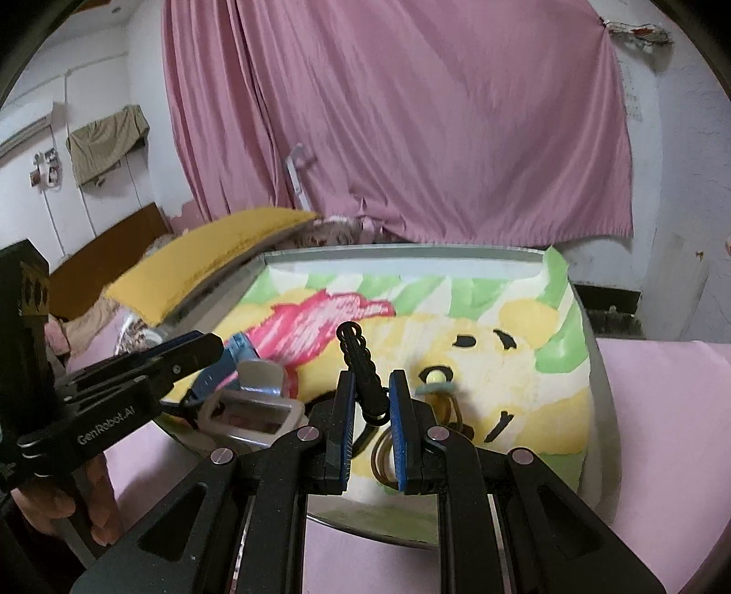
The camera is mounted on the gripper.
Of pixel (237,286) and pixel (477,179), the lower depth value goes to pixel (237,286).
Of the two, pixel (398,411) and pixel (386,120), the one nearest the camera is pixel (398,411).
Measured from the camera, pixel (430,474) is seven centimetres away.
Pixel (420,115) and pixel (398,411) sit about one hundred seventeen centimetres from each other.
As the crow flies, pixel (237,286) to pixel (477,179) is one hundred four centimetres.
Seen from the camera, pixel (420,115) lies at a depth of ninety-two centimetres.
